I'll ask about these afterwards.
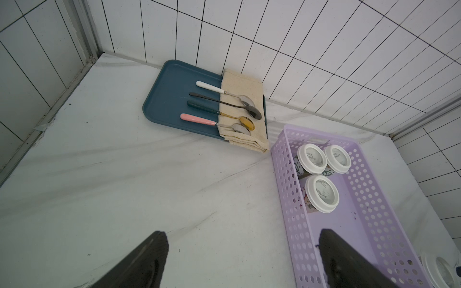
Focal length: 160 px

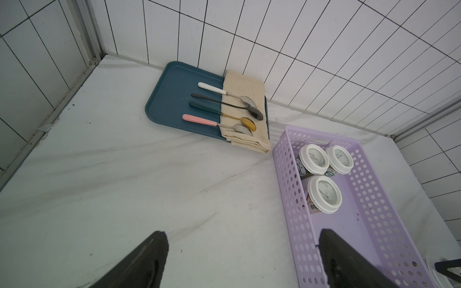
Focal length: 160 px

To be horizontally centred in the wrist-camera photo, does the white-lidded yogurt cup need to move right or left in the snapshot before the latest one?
Left.
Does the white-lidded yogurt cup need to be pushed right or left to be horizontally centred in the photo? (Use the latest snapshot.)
Left.
